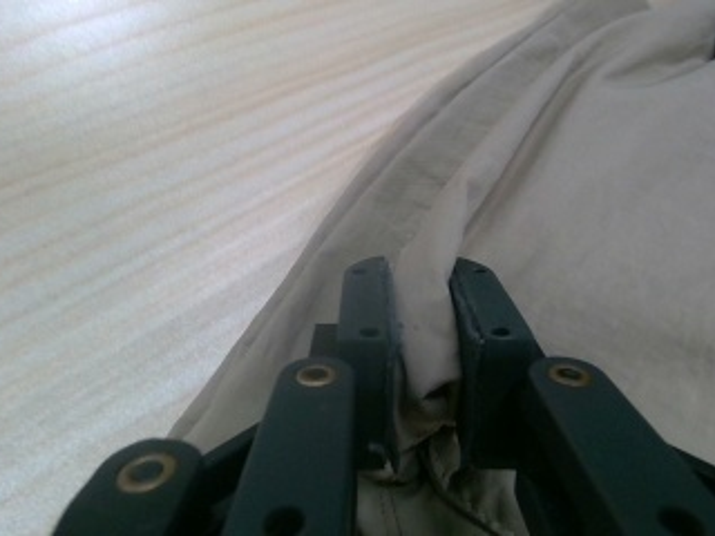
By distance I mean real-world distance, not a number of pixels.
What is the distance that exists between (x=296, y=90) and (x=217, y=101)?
0.084 feet

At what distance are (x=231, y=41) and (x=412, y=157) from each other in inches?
2.78

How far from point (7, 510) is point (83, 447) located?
0.015 meters

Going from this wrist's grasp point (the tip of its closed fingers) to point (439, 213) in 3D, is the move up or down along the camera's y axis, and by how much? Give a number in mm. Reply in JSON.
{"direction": "up", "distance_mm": 22}

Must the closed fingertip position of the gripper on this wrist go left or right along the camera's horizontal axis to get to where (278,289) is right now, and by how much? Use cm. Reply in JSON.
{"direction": "left", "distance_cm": 3.1}

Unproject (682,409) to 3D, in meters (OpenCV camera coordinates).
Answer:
(0.090, 0.039, 0.131)

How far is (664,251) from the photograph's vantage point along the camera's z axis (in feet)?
0.525

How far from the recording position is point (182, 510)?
53 mm

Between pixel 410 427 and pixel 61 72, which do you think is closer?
pixel 410 427

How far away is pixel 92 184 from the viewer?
12.2 centimetres

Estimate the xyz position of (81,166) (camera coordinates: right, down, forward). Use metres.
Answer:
(-0.069, -0.026, 0.123)

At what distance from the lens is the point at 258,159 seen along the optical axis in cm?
14.0

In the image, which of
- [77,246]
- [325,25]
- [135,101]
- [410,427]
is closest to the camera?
[410,427]

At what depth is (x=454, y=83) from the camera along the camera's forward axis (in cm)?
17.3

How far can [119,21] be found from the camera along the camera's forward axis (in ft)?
0.481

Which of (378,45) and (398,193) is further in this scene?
(378,45)

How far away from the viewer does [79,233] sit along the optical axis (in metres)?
0.116

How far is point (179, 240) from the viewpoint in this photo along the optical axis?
0.122 meters

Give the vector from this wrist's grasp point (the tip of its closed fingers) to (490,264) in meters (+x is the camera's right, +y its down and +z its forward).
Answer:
(0.025, -0.008, 0.021)

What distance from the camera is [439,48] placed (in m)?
0.187

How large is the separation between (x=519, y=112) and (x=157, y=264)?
0.127m

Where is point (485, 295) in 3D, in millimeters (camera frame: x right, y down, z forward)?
(24, 5, 88)

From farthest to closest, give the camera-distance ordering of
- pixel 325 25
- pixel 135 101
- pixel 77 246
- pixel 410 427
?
pixel 325 25
pixel 135 101
pixel 77 246
pixel 410 427

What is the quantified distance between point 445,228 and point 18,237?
3.91 inches

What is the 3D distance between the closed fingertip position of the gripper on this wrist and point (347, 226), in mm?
26

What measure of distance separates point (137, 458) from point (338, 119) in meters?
0.121

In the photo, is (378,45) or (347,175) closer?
(347,175)
